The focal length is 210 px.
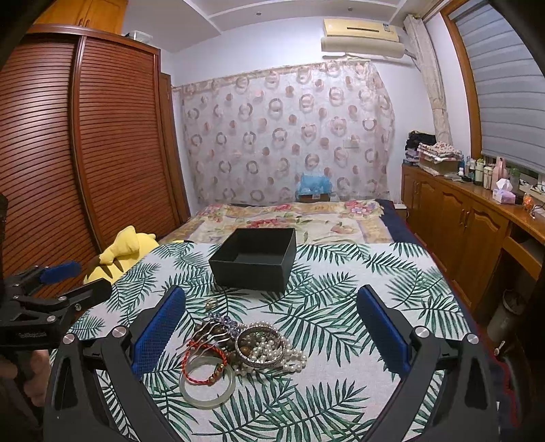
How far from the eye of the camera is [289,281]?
1.170 feet

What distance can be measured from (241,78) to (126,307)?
231.8cm

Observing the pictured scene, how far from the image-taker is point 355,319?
256mm

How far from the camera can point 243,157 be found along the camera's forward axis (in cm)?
217.2

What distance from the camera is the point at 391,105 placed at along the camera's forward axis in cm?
162.7

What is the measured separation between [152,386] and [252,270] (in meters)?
0.23

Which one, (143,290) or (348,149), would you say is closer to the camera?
(143,290)

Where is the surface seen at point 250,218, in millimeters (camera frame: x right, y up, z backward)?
(-145, 80, -1470)

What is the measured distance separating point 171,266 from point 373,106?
2217 mm

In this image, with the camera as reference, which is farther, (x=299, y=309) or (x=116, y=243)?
(x=116, y=243)

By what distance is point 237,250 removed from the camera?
0.45 metres

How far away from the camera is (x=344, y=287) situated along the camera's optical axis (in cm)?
31.9

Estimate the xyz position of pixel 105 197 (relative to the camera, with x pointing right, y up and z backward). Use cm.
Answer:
(-85.9, 16.5, -82.8)

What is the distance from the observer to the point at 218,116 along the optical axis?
6.630ft

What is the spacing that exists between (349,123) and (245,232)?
1944mm

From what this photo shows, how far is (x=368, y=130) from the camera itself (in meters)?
1.80

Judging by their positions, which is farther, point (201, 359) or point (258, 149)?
point (258, 149)

